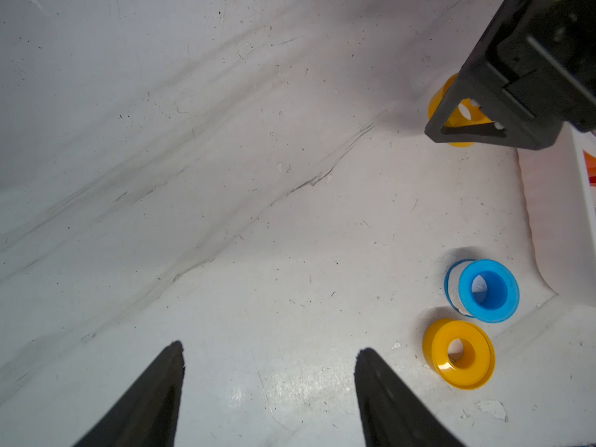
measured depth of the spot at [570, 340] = 268 millimeters
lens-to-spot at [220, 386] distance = 246 millimeters
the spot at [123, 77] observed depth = 286 millimeters
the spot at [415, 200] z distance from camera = 279 millimeters
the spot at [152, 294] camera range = 255 millimeters
